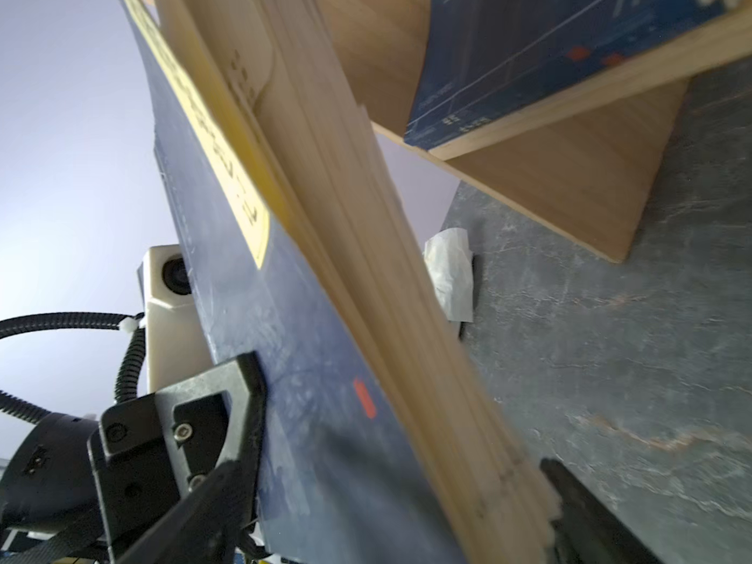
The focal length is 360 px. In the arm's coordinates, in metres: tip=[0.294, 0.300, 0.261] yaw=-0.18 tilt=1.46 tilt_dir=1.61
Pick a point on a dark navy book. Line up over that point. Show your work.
Dark navy book: pixel (532, 25)
Going straight down, the gripper lands at: (384, 480)
Gap right in the picture: about 0.094 m
Gap up in the picture: about 0.125 m
Picture right, in the arm's axes = (cos(yaw), sin(yaw)) = (cos(-0.18), sin(-0.18)) = (0.984, -0.179)
Picture up, in the arm's axes = (-sin(yaw), cos(yaw)) = (0.179, 0.984)
Move = gap right * picture right + gap up * picture up = 0.094 * (0.984, -0.179) + 0.125 * (0.179, 0.984) = (0.115, 0.106) m
New position = tip + move = (0.294, 0.300) + (0.115, 0.106) = (0.409, 0.406) m
Distance to move = sqrt(0.115^2 + 0.106^2) = 0.156 m
Already lined up (within 0.02 m)? 0.156 >= 0.02, so no
